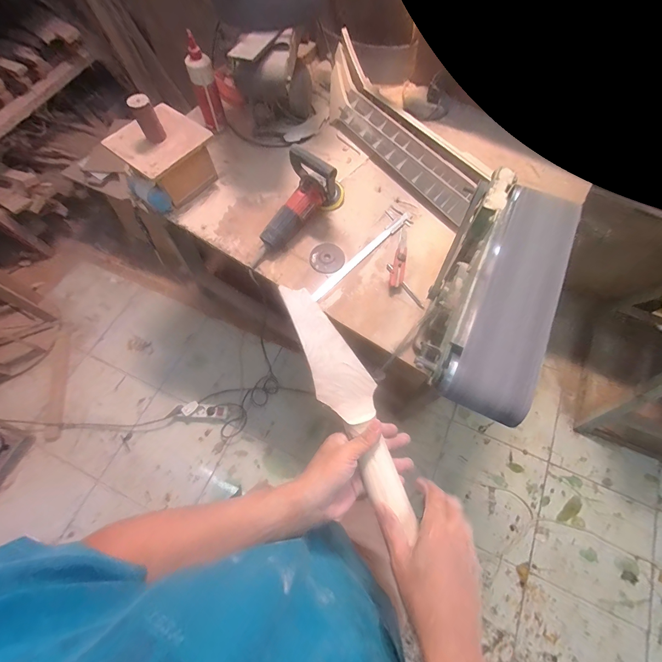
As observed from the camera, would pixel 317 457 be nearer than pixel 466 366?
Yes

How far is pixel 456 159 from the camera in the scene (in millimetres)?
877

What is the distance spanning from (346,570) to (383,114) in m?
1.11

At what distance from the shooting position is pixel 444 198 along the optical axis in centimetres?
83.3

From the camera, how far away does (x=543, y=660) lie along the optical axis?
1029mm

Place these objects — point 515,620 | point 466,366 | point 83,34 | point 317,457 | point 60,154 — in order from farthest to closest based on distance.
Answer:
1. point 60,154
2. point 83,34
3. point 515,620
4. point 466,366
5. point 317,457

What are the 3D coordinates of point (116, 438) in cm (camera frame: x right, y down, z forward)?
(-86.9, 43.6, 129.7)

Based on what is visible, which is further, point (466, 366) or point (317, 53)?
point (317, 53)

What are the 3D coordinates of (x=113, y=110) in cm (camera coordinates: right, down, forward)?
(-111.4, -112.8, 164.3)

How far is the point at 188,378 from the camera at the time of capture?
1386 mm

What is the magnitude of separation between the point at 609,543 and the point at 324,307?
1353mm

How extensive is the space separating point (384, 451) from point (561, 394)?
4.193 feet

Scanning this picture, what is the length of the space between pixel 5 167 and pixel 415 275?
1.80 m

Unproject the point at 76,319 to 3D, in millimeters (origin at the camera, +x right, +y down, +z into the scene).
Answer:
(-1170, -54, 1476)

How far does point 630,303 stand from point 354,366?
147.8 centimetres

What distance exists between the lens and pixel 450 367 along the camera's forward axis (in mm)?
436

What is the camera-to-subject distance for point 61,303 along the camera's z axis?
1488mm

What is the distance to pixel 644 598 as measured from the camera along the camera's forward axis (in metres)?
1.08

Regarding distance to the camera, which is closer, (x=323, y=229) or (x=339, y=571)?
(x=339, y=571)

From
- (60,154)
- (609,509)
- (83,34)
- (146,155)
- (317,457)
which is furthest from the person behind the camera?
(60,154)

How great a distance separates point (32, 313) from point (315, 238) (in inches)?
58.55

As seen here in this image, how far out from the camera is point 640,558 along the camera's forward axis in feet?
3.68

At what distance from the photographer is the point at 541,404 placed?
4.404ft
